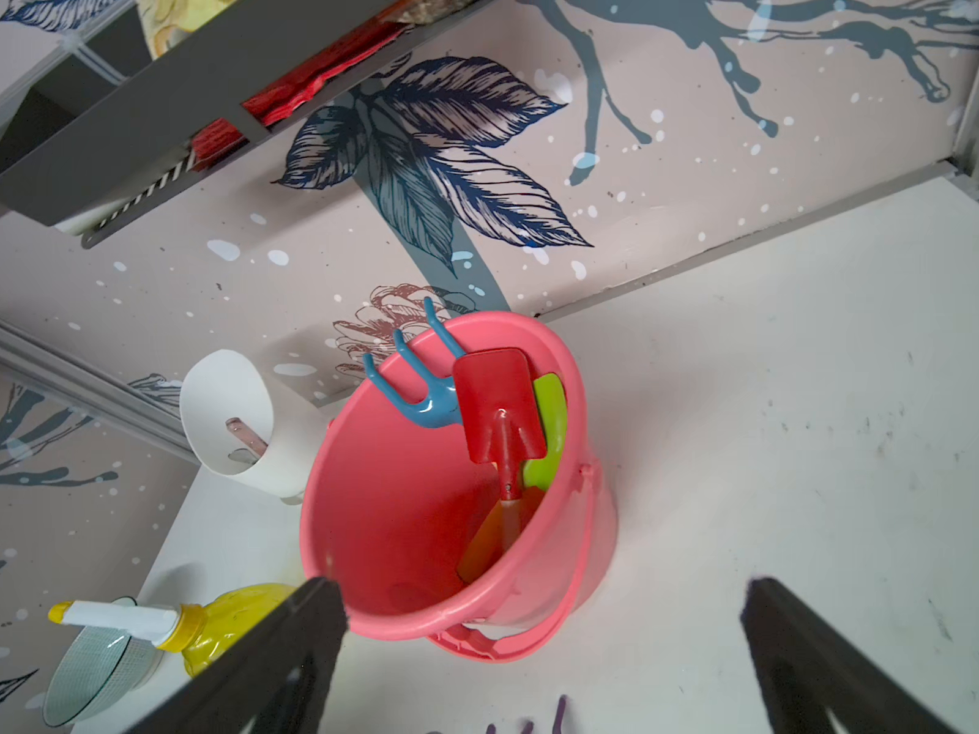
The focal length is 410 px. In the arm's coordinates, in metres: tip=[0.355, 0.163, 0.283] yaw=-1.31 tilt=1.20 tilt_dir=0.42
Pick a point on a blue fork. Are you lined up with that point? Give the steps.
Blue fork: pixel (433, 414)
Going straight down, the gripper lands at: (692, 696)
Offset right in the image ≈ -0.157 m
Offset up in the image ≈ 0.170 m
Image right, in the arm's axes = (cos(yaw), sin(yaw)) = (cos(-1.31), sin(-1.31)) = (0.258, -0.966)
Image up, in the arm's axes = (-sin(yaw), cos(yaw)) = (0.966, 0.258)
Move = offset right × image right + offset up × image up = -0.157 × (0.258, -0.966) + 0.170 × (0.966, 0.258) = (0.124, 0.196) m
Target = tip + move = (0.355, 0.163) + (0.124, 0.196) = (0.479, 0.359) m
Distance to move = √(0.124² + 0.196²) = 0.232 m
Lined up (within 0.02 m)? 0.232 ≥ 0.02, so no
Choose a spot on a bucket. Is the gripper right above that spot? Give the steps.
Bucket: pixel (401, 498)
Going straight down, the gripper lands at: (692, 696)
Offset right in the image ≈ -0.207 m
Offset up in the image ≈ 0.126 m
Image right, in the arm's axes = (cos(yaw), sin(yaw)) = (cos(-1.31), sin(-1.31)) = (0.258, -0.966)
Image up, in the arm's axes = (-sin(yaw), cos(yaw)) = (0.966, 0.258)
Move = offset right × image right + offset up × image up = -0.207 × (0.258, -0.966) + 0.126 × (0.966, 0.258) = (0.068, 0.232) m
Target = tip + move = (0.355, 0.163) + (0.068, 0.232) = (0.423, 0.395) m
Distance to move = √(0.068² + 0.232²) = 0.242 m
Lined up (within 0.02 m)? 0.242 ≥ 0.02, so no
